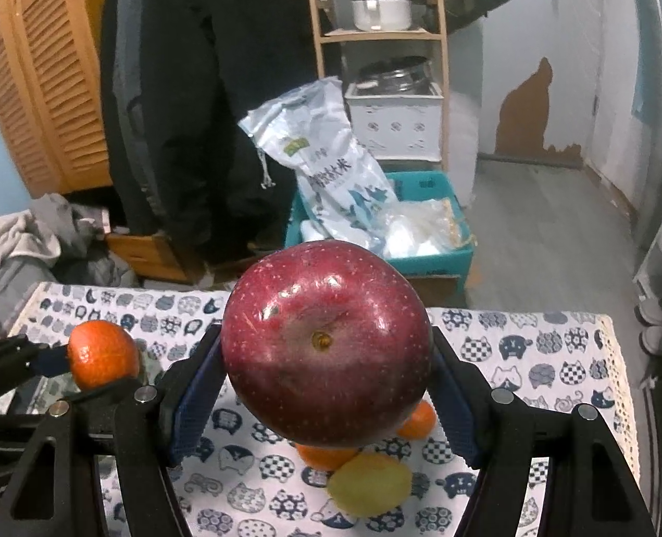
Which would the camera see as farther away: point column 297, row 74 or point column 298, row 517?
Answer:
point column 297, row 74
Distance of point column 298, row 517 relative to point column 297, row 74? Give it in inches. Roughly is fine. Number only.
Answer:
30
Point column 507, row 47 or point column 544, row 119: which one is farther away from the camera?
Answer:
point column 544, row 119
